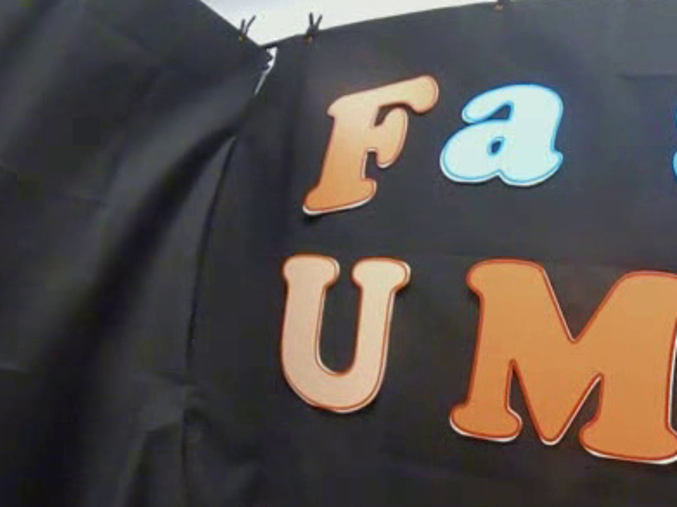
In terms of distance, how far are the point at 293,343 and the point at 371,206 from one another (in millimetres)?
322

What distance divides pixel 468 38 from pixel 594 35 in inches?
11.12

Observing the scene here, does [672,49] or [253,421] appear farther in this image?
[253,421]

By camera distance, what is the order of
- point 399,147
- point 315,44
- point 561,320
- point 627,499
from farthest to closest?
1. point 315,44
2. point 399,147
3. point 561,320
4. point 627,499

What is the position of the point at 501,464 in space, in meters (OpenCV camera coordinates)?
(0.217, 0.352, 0.752)

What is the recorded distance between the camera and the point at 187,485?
107.3 centimetres

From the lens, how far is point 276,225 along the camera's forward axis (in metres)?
1.241

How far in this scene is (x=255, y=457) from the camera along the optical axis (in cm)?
109.0

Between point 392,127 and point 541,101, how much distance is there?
1.023ft

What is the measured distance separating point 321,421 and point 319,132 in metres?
0.694

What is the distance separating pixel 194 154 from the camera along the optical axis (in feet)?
4.294

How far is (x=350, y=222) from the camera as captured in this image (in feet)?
3.629

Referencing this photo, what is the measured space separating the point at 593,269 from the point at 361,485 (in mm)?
561

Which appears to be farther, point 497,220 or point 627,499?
point 497,220

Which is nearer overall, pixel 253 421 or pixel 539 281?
pixel 539 281

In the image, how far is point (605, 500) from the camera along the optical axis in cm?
63.7

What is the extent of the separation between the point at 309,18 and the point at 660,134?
3.747ft

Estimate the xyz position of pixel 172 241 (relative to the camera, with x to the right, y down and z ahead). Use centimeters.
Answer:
(-38.7, -4.0, 124.5)

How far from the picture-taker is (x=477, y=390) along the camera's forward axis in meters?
0.812

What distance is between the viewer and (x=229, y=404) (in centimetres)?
112.3

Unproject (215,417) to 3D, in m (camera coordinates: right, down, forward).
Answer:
(-0.281, 0.353, 1.119)

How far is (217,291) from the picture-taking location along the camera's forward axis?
47.46 inches

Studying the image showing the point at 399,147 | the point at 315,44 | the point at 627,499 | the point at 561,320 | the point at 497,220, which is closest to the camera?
the point at 627,499
